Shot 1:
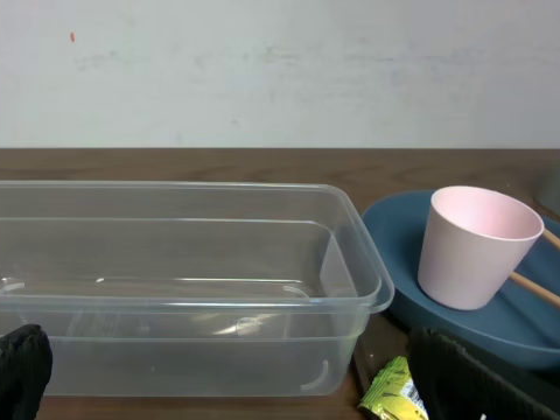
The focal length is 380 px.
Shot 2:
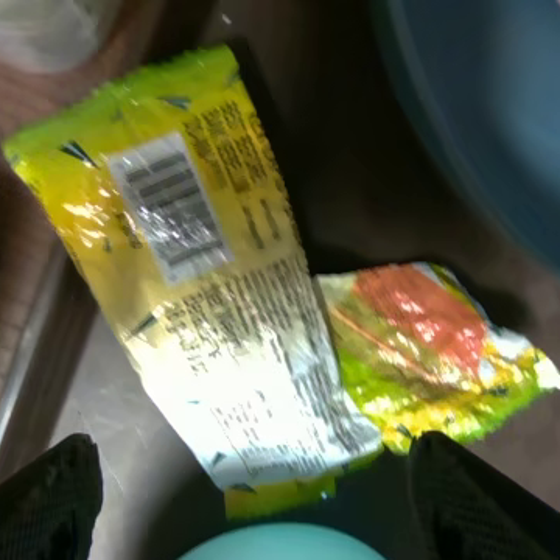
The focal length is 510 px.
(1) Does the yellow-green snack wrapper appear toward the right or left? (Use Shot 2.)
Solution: left
